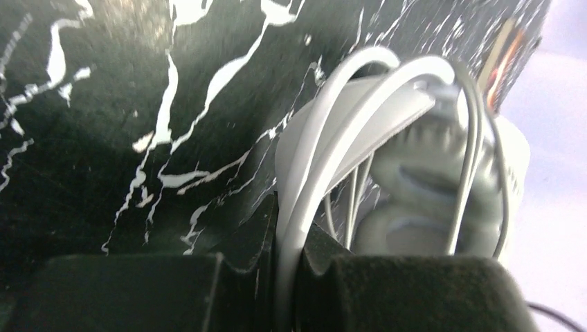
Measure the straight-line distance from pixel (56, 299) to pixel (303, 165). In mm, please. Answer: 77 mm.
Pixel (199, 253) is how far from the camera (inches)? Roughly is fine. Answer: 6 in.
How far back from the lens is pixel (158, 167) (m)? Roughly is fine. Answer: 0.11 m.
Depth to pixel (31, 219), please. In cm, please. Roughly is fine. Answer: 8 cm.
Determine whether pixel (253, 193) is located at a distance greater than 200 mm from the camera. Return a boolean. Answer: False
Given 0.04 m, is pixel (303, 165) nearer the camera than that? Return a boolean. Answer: False
